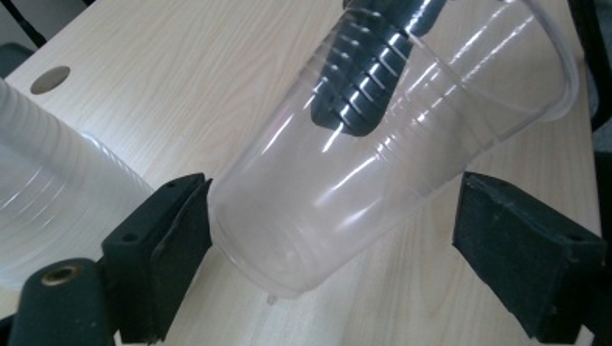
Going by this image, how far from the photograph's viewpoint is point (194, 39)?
367 mm

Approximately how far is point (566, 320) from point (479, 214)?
0.093 ft

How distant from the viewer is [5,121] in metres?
0.112

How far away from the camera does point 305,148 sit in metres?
0.122

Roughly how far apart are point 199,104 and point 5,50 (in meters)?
1.163

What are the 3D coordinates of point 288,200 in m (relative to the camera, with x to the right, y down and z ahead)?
(-0.007, 0.010, 0.126)

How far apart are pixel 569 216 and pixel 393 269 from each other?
0.097m

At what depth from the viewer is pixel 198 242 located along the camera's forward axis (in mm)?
89

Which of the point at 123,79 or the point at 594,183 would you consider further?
the point at 123,79

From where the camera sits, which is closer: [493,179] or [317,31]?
[493,179]

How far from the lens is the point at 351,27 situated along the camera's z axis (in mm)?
116

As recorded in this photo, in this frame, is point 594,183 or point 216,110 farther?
point 216,110

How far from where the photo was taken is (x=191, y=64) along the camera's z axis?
0.340 m

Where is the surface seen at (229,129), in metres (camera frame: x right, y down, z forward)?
(-0.063, -0.036, 0.274)

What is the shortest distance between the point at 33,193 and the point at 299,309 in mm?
132

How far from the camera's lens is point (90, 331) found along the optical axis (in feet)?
0.164

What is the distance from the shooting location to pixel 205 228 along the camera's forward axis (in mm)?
95
